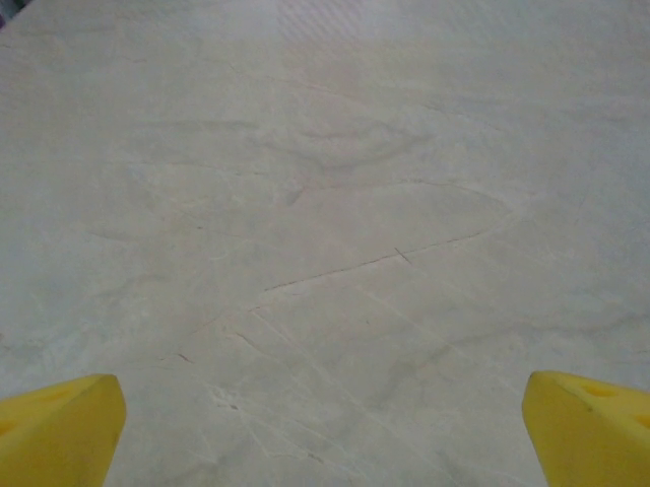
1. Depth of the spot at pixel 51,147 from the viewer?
Depth: 228 millimeters.
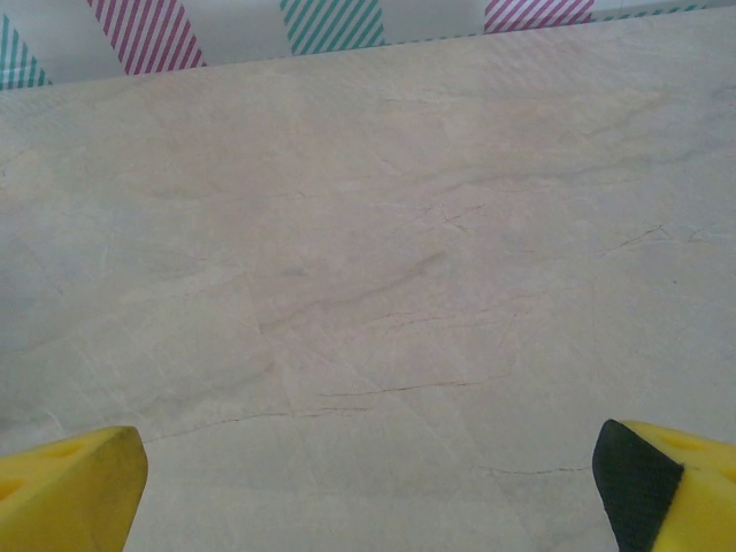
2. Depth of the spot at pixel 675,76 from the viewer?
Depth: 292 millimeters.
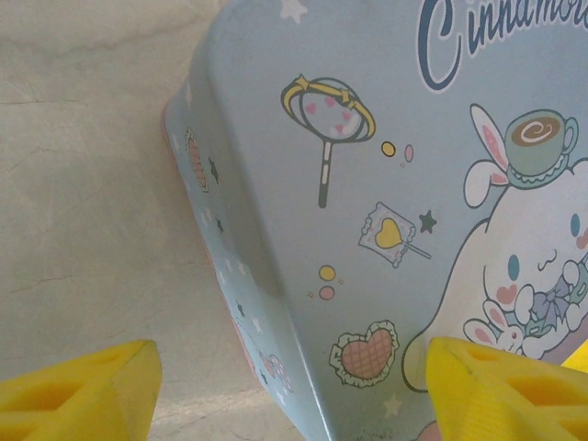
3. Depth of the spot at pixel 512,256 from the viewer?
Depth: 104 millimeters.
